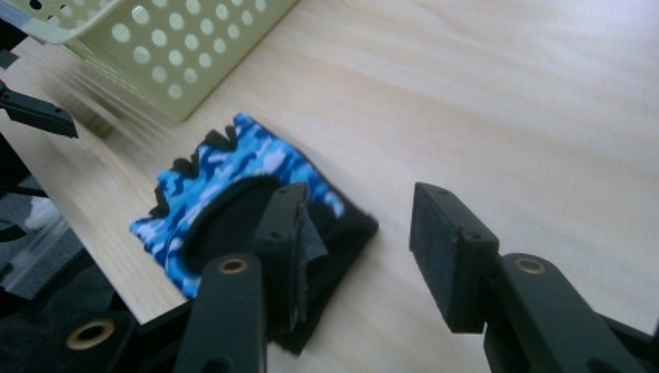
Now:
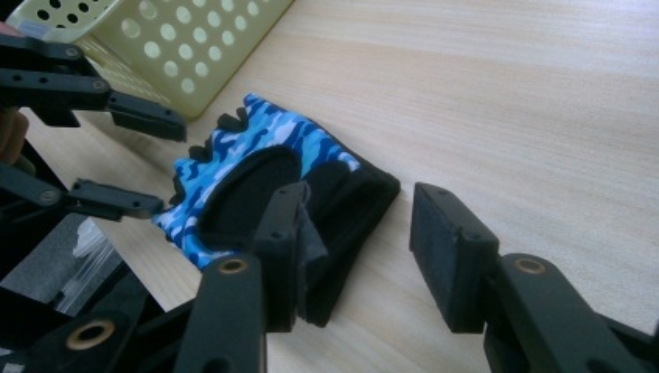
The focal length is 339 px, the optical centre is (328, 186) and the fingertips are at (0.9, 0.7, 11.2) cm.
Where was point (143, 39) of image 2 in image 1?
[133, 44]
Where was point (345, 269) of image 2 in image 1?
[322, 306]
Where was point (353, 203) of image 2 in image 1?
[336, 244]
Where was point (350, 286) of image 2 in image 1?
[325, 321]
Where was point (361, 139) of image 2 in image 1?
[346, 173]
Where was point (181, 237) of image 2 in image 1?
[164, 256]
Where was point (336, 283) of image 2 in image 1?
[313, 317]
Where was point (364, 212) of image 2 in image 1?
[345, 251]
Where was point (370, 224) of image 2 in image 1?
[348, 263]
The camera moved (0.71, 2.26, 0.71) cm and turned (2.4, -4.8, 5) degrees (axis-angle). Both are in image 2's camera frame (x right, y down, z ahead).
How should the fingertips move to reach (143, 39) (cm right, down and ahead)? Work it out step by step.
Match in image 1: (133, 44)
Lens distortion: small
With the camera's turn undone = (133, 44) rotated by (-2.4, 4.8, -5) degrees = (162, 81)
Shift in y = 81 - 39 = 42 px
Pixels from centre = 81 - 186 = -105 px
Depth = (focal length * move down - pixels from centre * move ahead) / shift = (339 * 2.26 - (-105) * 0.71) / 42 = (766.14 - (-74.55)) / 42 = 840.69 / 42 = 20.0 cm
Right of the camera: about -11.0 cm
Down from the camera: about -8.8 cm
Offset = (right, down, depth) - fingertips = (-11.0, -8.8, 20.0) - (0.9, 0.7, 11.2) = (-11.9, -9.5, 8.8) cm
Between the fingers? no
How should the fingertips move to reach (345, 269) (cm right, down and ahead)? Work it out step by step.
Match in image 1: (322, 306)
Lens distortion: small
With the camera's turn undone = (322, 306) rotated by (-2.4, 4.8, -5) degrees = (362, 321)
Shift in y = 321 - 269 = 52 px
Pixels from centre = 321 - 186 = 135 px
Depth = (focal length * move down - pixels from centre * move ahead) / shift = (339 * 2.26 - 135 * 0.71) / 52 = (766.14 - 95.85) / 52 = 670.29 / 52 = 12.9 cm
Right of the camera = (x - centre x) * depth / focal length = (345 - 328) * 12.9 / 339 = 0.6 cm
Down from the camera = (y - centre y) * depth / focal length = (269 - 186) * 12.9 / 339 = 3.2 cm
Offset = (right, down, depth) - fingertips = (0.6, 3.2, 12.9) - (0.9, 0.7, 11.2) = (-0.3, 2.5, 1.7) cm
Between the fingers? no
